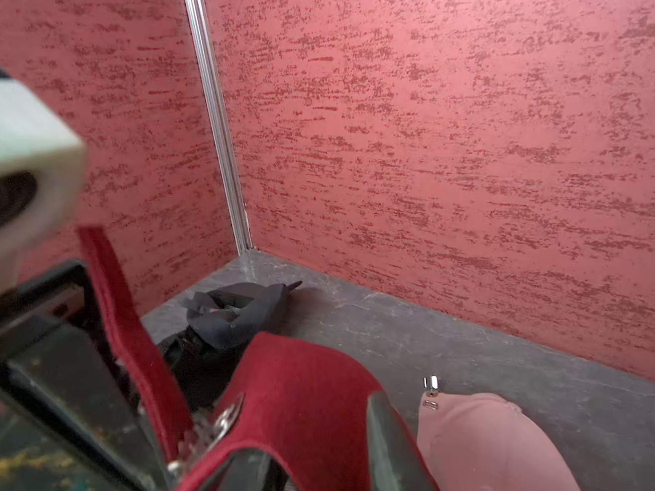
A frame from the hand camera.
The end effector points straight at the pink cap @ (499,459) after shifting 20 centimetres to the right and 31 centimetres down.
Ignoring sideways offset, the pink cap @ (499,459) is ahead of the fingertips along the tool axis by 17 centimetres.
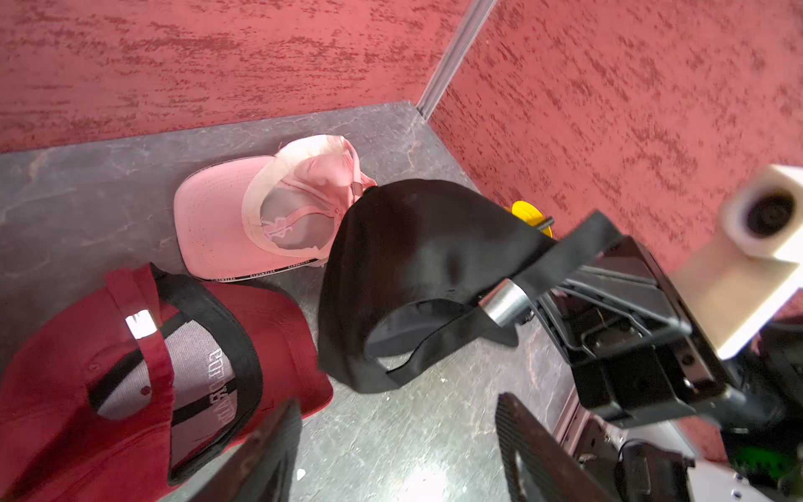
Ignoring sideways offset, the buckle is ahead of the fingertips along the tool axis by 6 centimetres.
